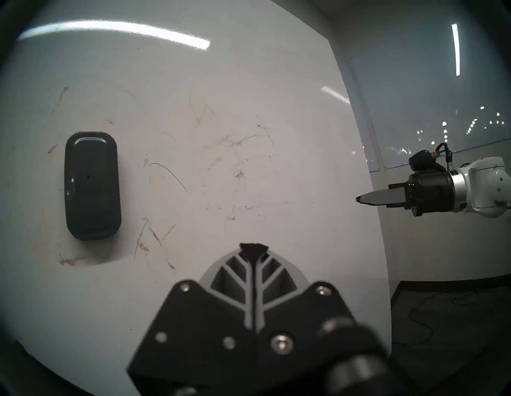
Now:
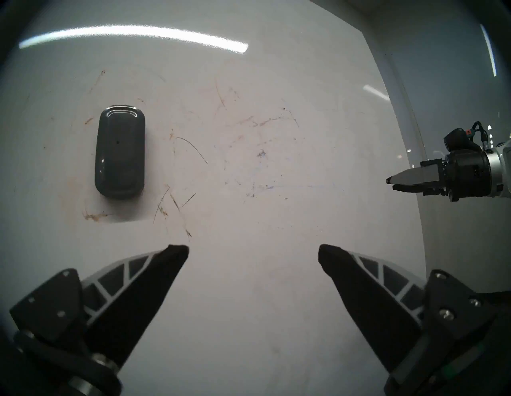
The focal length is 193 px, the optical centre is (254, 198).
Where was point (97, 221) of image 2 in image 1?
[74, 265]
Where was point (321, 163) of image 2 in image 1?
[293, 178]
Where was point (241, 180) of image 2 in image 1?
[221, 204]
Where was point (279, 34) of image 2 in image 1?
[251, 45]
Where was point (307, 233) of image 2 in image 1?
[285, 248]
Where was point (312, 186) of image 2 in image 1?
[287, 202]
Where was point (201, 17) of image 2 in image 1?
[172, 24]
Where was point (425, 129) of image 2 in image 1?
[380, 130]
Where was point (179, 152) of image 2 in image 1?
[155, 180]
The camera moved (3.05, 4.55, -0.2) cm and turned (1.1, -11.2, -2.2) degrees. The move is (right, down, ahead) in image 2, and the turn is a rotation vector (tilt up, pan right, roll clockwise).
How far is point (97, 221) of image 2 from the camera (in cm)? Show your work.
Match in image 1: (74, 265)
Lens distortion: too large to triangulate
Estimated depth ~ 22.9 cm
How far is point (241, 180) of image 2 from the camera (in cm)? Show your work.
Match in image 1: (221, 204)
Lens distortion: small
Corrected for the turn = (221, 204) rotated by (-1.1, 11.2, 2.2) degrees = (259, 207)
Shift in y = 207 - 180 = 27 px
Pixels from centre = 207 - 198 = 9 px
Depth = (focal length * move down - pixels from centre * move ahead) / shift = (193 * 4.55 - 9 * (-0.2)) / 27 = (878.15 - (-1.8)) / 27 = 879.95 / 27 = 32.6 cm
